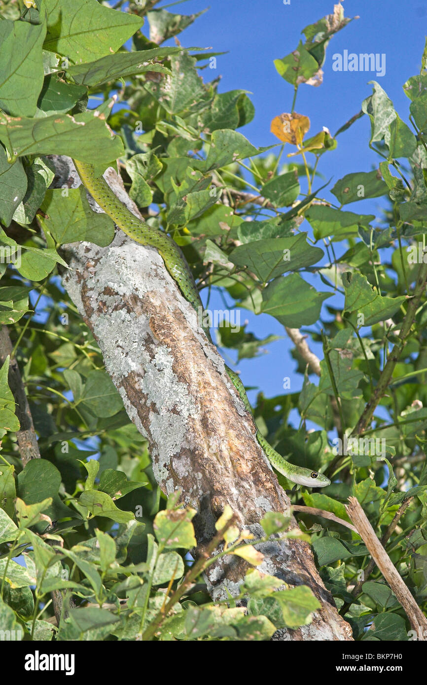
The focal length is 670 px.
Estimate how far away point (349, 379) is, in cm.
96.8
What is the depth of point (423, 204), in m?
0.871
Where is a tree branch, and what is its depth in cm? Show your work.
Location: (188, 411)
Edges: (61, 157), (312, 637)
Size in pixels = √((312 - 61)² + (637 - 157)²) = 542 px
Physical size ≈ 62.0 cm
Depth = focal length · physical size / size in pixels = 670 · 62.0 / 542 = 76.6 cm
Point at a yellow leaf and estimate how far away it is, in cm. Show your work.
Location: (291, 127)
Edges: (270, 127), (309, 127)
Size in pixels = 309 - 270 = 39 px
Physical size ≈ 5.8 cm
Depth = focal length · physical size / size in pixels = 670 · 5.8 / 39 = 99.6 cm
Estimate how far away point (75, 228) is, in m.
0.795
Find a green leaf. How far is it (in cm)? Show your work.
Location: (120, 66)
Edges: (68, 76), (182, 49)
Size in pixels = √((182 - 68)² + (76 - 49)²) = 117 px
Physical size ≈ 12.5 cm
Depth = focal length · physical size / size in pixels = 670 · 12.5 / 117 = 71.6 cm
